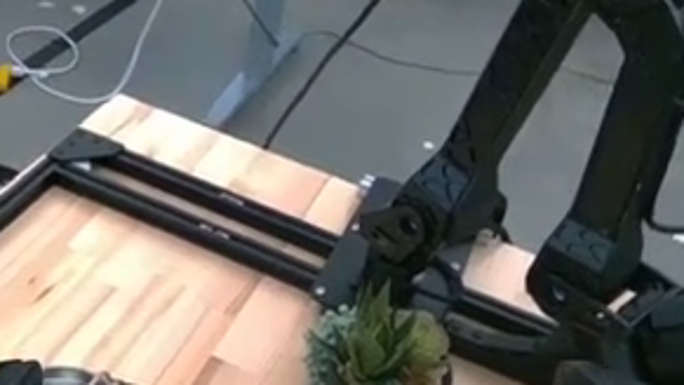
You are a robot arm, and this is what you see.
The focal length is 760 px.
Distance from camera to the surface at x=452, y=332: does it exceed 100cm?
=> No
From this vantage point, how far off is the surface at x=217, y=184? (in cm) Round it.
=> About 83cm from the camera.
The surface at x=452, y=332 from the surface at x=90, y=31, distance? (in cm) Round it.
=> It's about 241cm.
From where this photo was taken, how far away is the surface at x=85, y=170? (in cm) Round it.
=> 79cm or so.
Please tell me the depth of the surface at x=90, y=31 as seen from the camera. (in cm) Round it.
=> Depth: 277cm.
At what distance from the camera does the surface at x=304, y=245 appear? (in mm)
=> Estimated at 781mm.
